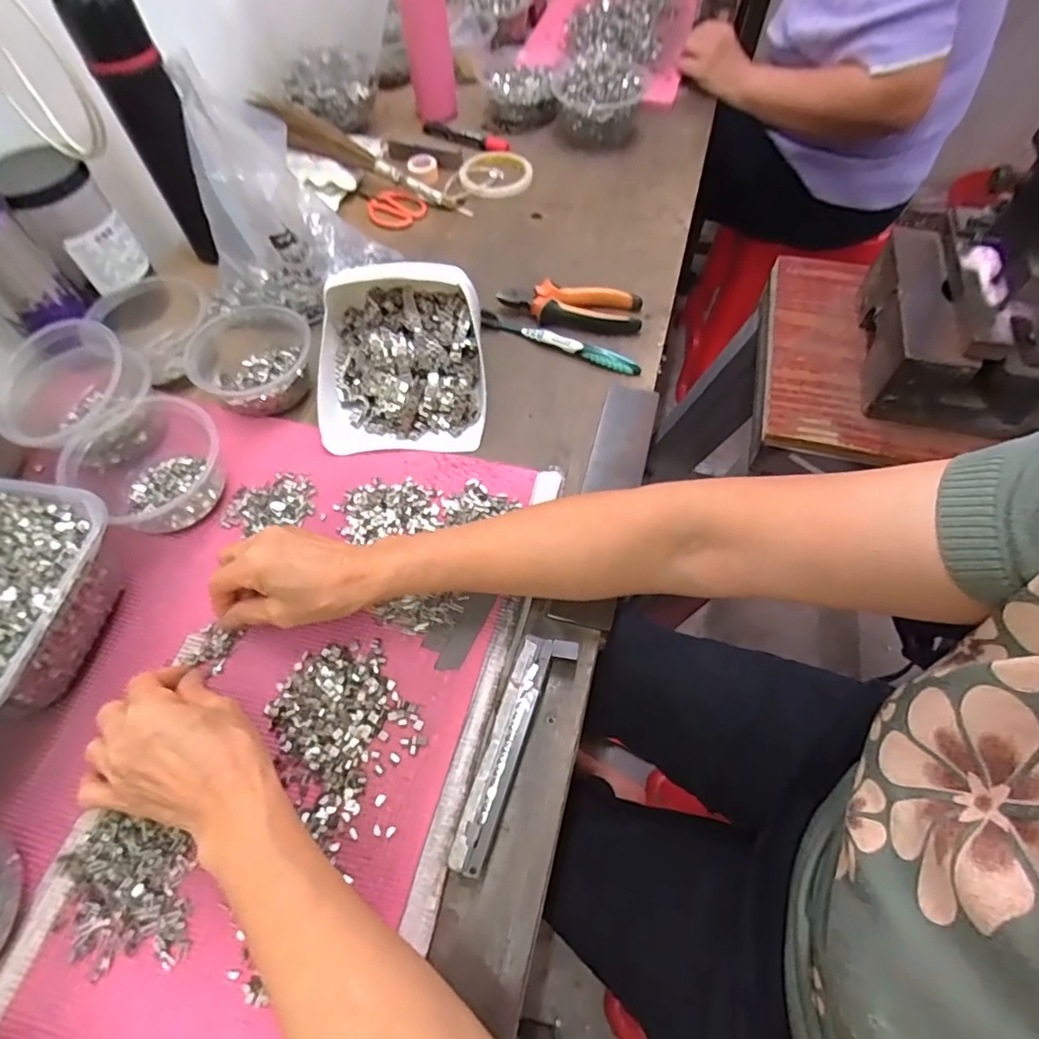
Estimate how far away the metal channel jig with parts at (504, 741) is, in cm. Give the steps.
Opposite edges: (555, 640), (451, 871)
True size across the line of sight ~ 16.8 cm
Size in the image = sqrt((555 - 451)**2 + (871 - 640)**2) = 253 px
Focal length ~ 560 px
Depth = focal length * true size / size in the image = 560 * 16.8 / 253 = 37.2 cm
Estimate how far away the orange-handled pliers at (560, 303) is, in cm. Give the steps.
Opposite edges: (496, 298), (641, 318)
True size across the line of sight ~ 15.8 cm
Size in the image = sqrt((641 - 496)**2 + (318 - 298)**2) = 146 px
Depth = focal length * true size / size in the image = 560 * 15.8 / 146 = 60.6 cm
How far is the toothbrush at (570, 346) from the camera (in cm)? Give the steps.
Opposite edges: (481, 314), (640, 371)
True size across the line of sight ~ 17.6 cm
Size in the image = sqrt((640 - 481)**2 + (371 - 314)**2) = 169 px
Depth = focal length * true size / size in the image = 560 * 17.6 / 169 = 58.3 cm
